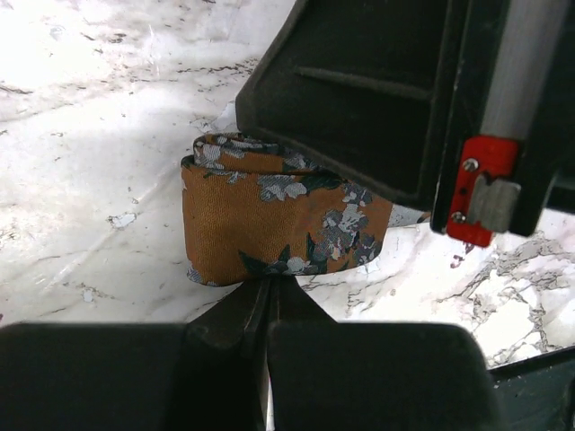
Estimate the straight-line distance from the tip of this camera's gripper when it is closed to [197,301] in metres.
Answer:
0.035

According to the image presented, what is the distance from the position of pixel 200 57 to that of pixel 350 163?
2.76 inches

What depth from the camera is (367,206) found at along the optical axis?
125 mm

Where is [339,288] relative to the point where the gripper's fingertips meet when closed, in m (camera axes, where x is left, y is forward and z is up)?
(-0.030, 0.023, -0.015)

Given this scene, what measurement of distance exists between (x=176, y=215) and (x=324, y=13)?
0.085 meters

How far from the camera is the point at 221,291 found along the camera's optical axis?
14.8 centimetres

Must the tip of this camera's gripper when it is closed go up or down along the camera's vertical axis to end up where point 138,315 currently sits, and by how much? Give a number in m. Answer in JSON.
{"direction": "down", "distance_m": 0.019}

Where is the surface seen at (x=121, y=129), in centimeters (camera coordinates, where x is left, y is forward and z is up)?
(5.7, 11.8, 3.0)

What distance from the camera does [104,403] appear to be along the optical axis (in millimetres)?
29

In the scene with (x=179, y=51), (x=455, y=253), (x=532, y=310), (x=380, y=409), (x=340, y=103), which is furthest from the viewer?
(x=532, y=310)

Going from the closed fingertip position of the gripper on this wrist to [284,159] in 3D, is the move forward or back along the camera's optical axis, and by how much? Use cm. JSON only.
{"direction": "back", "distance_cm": 4.3}

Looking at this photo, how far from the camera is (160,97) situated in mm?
120

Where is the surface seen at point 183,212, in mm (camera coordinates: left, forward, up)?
(34, 113, 2)

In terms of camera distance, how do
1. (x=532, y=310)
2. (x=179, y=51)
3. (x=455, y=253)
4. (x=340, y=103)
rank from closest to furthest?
1. (x=340, y=103)
2. (x=179, y=51)
3. (x=455, y=253)
4. (x=532, y=310)

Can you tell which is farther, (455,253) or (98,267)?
(455,253)

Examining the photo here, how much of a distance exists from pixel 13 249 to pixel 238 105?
0.089 meters

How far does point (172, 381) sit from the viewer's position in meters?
0.034

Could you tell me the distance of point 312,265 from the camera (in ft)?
0.399

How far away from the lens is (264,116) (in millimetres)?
115

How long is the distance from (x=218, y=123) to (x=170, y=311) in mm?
77

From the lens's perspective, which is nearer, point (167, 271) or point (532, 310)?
point (167, 271)

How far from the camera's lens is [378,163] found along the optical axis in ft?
0.280

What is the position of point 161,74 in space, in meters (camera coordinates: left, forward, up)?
(0.044, 0.118, 0.049)

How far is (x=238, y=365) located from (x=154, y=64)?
4.16 inches

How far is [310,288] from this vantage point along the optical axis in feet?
0.542

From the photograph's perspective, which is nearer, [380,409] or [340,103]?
[380,409]

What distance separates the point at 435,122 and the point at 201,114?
0.291ft
